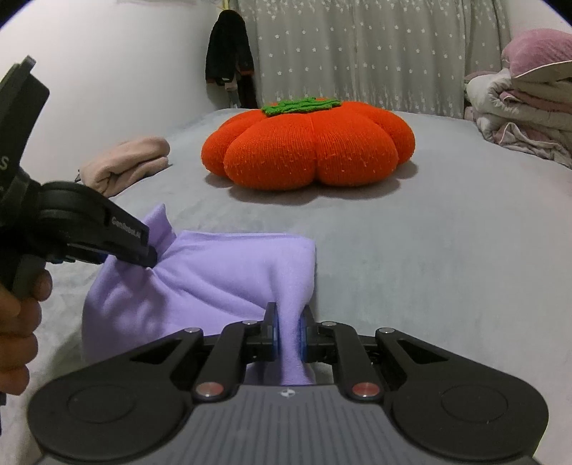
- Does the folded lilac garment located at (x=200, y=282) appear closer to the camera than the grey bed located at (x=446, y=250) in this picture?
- Yes
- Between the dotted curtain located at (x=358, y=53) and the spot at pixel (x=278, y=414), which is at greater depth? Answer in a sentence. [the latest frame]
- It would be the dotted curtain located at (x=358, y=53).
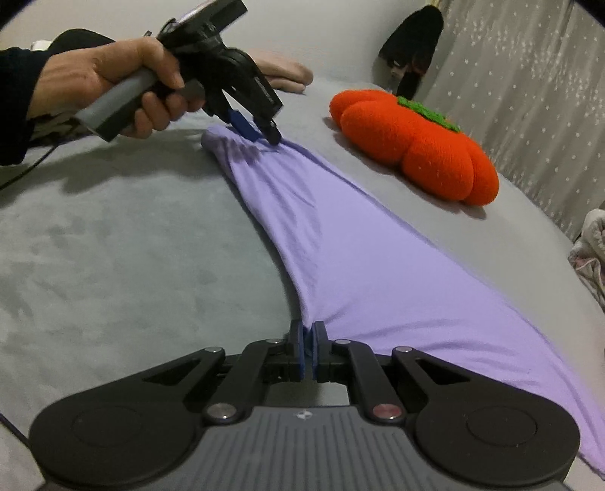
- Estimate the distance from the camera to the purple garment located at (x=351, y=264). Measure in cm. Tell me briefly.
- About 22.6 cm from the camera.
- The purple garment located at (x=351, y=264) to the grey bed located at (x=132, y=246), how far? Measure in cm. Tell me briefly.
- 16.9 cm
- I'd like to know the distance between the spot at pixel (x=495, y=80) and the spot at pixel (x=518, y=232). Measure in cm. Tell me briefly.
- Best guess: 201.9 cm.
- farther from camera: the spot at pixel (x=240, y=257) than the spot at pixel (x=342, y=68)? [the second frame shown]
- No
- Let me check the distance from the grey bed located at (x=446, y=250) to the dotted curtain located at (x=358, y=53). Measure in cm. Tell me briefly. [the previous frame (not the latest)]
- Estimated: 214.5 cm.
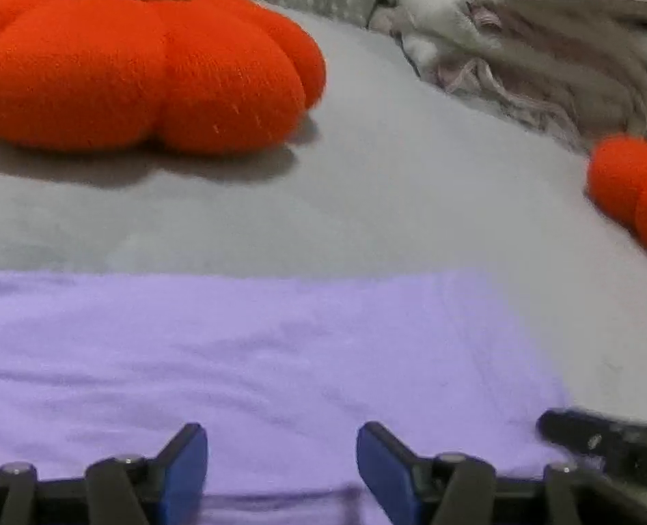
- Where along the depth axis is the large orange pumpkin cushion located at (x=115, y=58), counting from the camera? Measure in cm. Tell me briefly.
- Estimated at 27.9 cm.
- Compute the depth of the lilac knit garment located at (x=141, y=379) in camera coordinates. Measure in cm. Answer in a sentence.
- Its depth is about 18.2 cm.
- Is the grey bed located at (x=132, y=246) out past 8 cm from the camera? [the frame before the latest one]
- Yes
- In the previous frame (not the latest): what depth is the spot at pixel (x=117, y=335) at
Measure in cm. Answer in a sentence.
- That's 12.8 cm.
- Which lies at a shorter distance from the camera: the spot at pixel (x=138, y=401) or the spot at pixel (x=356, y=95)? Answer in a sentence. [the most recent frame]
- That would be the spot at pixel (x=138, y=401).
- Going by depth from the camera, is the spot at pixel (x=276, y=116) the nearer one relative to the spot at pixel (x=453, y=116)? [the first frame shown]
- Yes
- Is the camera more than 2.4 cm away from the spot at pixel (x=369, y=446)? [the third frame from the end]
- Yes
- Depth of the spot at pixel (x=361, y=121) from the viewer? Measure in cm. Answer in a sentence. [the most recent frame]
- It's roughly 55.6 cm from the lens.
